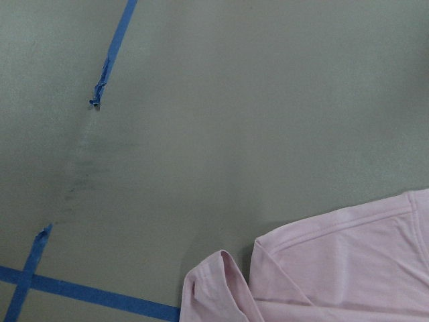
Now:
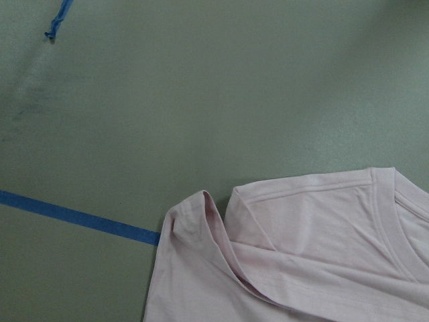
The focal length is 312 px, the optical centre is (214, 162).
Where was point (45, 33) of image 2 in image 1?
[90, 101]
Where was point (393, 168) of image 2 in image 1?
out of view
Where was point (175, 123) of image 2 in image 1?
[233, 187]
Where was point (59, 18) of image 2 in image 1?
[102, 82]
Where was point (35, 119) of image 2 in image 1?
[87, 196]
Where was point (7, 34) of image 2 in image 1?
[51, 105]
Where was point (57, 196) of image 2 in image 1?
[116, 282]
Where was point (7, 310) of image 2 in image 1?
out of view
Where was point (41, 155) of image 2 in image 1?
[95, 236]
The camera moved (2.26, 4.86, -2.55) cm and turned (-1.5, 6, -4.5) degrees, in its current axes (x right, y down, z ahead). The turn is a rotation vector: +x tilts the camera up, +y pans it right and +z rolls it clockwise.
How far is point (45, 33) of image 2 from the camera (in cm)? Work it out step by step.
In image 1: (90, 101)
Lens distortion: small
Without the rotation = (90, 101) rotated by (1.5, -6, 4.5) degrees = (55, 78)
Shift in y = 78 − 33 = 45 px
Pixels from centre = 78 − 162 = -84 px
Depth = (focal length × move down − pixels from centre × move ahead) / shift = (312 × 4.86 − (-84) × (-2.55)) / 45 = (1516.32 − 214.2) / 45 = 1302.12 / 45 = 28.9 cm
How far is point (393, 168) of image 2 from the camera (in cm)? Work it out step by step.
In image 1: out of view, so can't triangulate
Depth ≈ 28.3 cm
